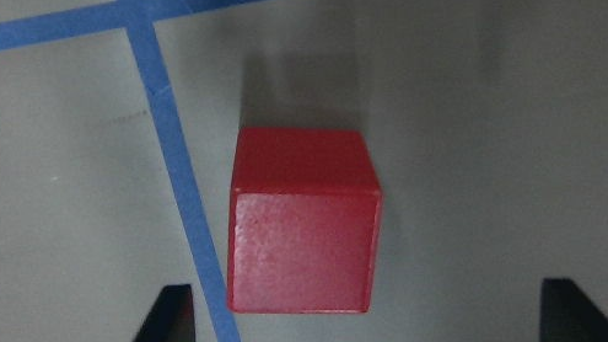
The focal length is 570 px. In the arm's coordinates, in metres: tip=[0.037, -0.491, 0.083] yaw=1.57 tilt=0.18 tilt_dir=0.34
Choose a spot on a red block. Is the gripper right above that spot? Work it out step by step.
Red block: at (305, 223)
Going straight down, the gripper lands at: (350, 236)
Offset right in the picture: about -0.015 m
Offset up in the picture: about 0.005 m
Picture right, in the arm's axes = (cos(yaw), sin(yaw)) = (cos(1.57), sin(1.57)) = (0.001, 1.000)
Picture up, in the arm's axes = (-sin(yaw), cos(yaw)) = (-1.000, 0.001)
Move = offset right * picture right + offset up * picture up = -0.015 * (0.001, 1.000) + 0.005 * (-1.000, 0.001) = (-0.005, -0.015) m
New position = tip + move = (0.037, -0.491) + (-0.005, -0.015) = (0.032, -0.506) m
Length of the move = sqrt((-0.005)^2 + (-0.015)^2) = 0.016 m
Lined up (within 0.02 m)? 0.016 < 0.02, so yes
